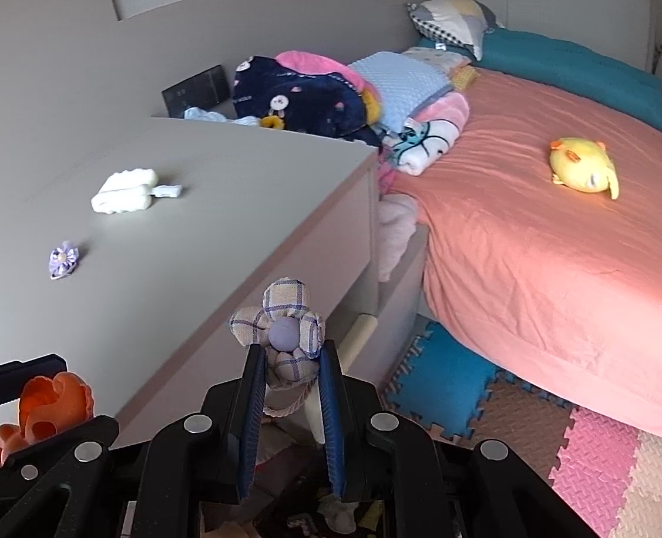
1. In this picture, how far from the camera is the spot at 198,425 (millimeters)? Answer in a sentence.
The range from the camera to the spot at 198,425 is 75 mm.
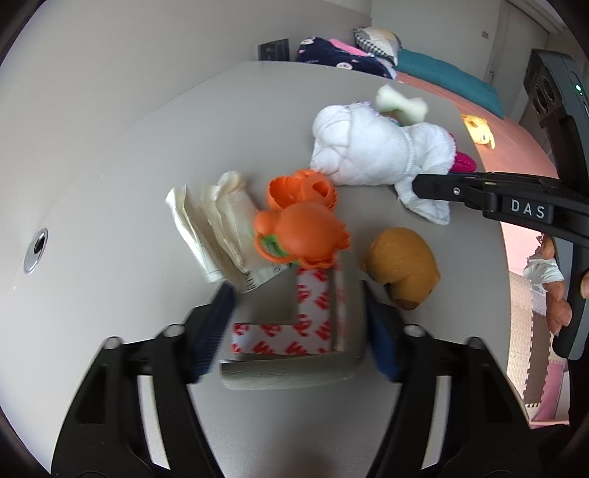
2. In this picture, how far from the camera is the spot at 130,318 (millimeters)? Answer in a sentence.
The range from the camera to the spot at 130,318 is 111 mm.
